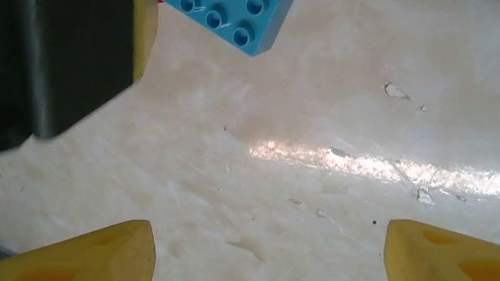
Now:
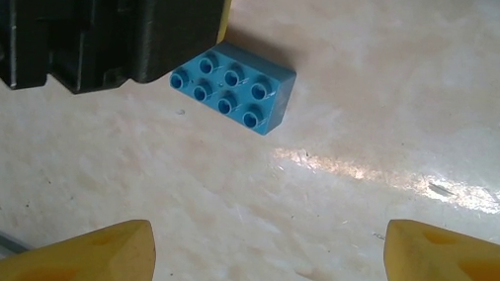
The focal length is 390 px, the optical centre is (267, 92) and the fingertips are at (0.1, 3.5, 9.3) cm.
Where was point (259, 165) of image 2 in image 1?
[185, 142]
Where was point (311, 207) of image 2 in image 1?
[234, 178]
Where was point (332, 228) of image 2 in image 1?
[253, 196]
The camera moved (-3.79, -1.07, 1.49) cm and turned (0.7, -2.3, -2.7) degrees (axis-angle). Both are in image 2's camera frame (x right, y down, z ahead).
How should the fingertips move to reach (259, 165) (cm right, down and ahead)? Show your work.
Same point in image 1: (185, 142)
Lens distortion: small
With the camera's turn undone = (185, 142) rotated by (-0.7, 2.3, 2.7) degrees = (199, 143)
Disparity in x = 199 - 259 = -60 px
Pixels from centre = 199 - 267 = -68 px
Depth = (focal length × move right - pixels from centre × move ahead) / disparity = (390 × (-3.79) - (-68) × 1.49) / (-60) = (-1478.1 - (-101.32)) / (-60) = -1376.78 / (-60) = 22.9 cm
Right of the camera = (x - centre x) × depth / focal length = (259 - 267) × 22.9 / 390 = -0.5 cm
Down from the camera = (y - centre y) × depth / focal length = (165 - 92) × 22.9 / 390 = 4.3 cm
Offset = (right, down, depth) - fingertips = (-0.5, 4.3, 22.9) - (0.1, 3.5, 9.3) = (-0.6, 0.8, 13.6) cm
Between the fingers? no
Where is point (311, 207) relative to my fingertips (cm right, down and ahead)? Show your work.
Same point in image 1: (234, 178)
Lens distortion: small
With the camera's turn undone = (234, 178) rotated by (-0.7, 2.3, 2.7) degrees = (246, 181)
Disparity in x = 246 - 311 = -65 px
Pixels from centre = 246 - 267 = -21 px
Depth = (focal length × move right - pixels from centre × move ahead) / disparity = (390 × (-3.79) - (-21) × 1.49) / (-65) = (-1478.1 - (-31.29)) / (-65) = -1446.81 / (-65) = 22.3 cm
Right of the camera = (x - centre x) × depth / focal length = (311 - 267) × 22.3 / 390 = 2.5 cm
Down from the camera = (y - centre y) × depth / focal length = (207 - 92) × 22.3 / 390 = 6.6 cm
Offset = (right, down, depth) - fingertips = (2.5, 6.6, 22.3) - (0.1, 3.5, 9.3) = (2.4, 3.1, 13.0) cm
Between the fingers? no
